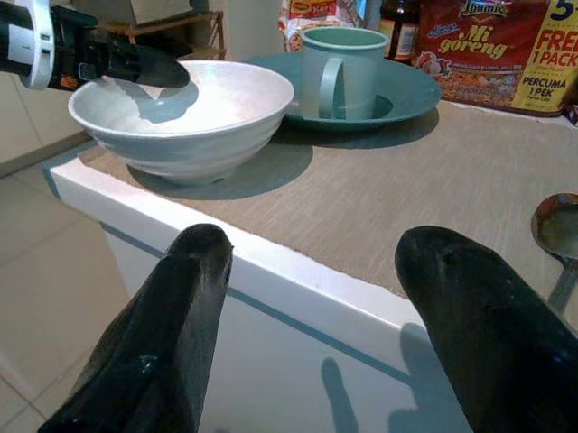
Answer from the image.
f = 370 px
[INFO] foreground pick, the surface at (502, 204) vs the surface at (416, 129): the surface at (502, 204)
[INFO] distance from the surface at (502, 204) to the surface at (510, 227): 3 cm
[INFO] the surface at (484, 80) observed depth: 42 cm
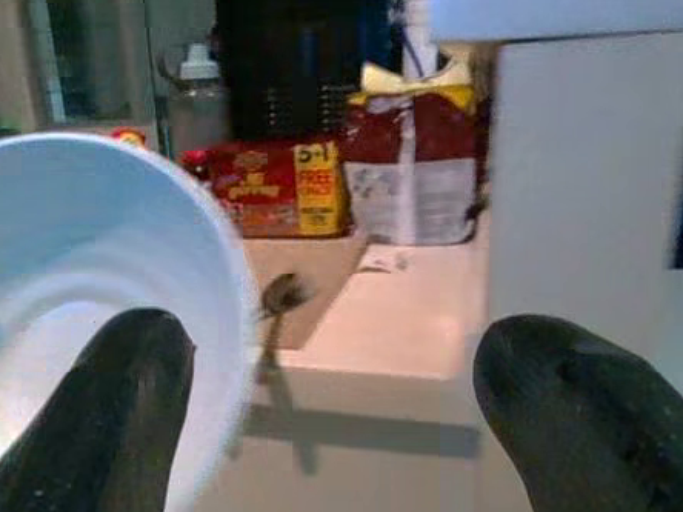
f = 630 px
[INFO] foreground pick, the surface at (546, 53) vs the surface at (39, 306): the surface at (39, 306)
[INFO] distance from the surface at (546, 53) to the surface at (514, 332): 26 cm
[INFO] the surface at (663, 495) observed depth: 6 cm
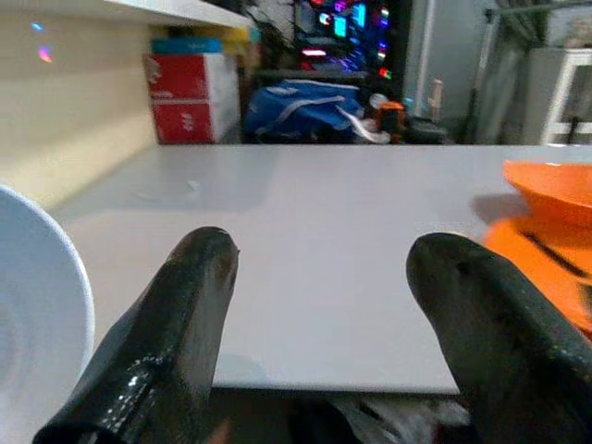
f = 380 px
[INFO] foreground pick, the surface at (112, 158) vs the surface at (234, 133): the surface at (112, 158)
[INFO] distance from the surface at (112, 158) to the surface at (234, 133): 39 cm
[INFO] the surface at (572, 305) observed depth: 33 cm
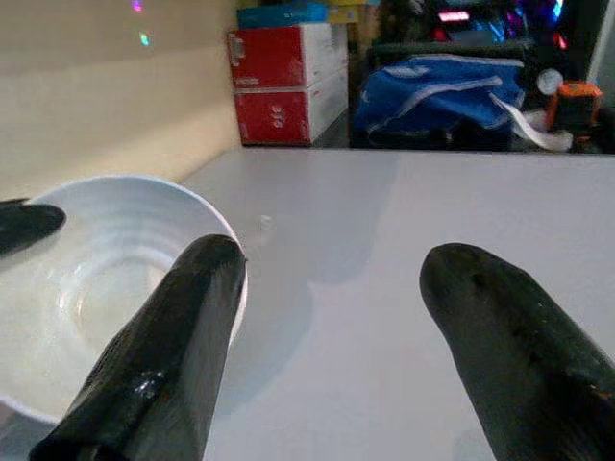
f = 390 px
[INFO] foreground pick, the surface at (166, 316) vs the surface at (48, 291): the surface at (166, 316)
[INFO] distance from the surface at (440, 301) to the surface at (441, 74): 69 cm
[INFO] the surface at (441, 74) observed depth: 69 cm
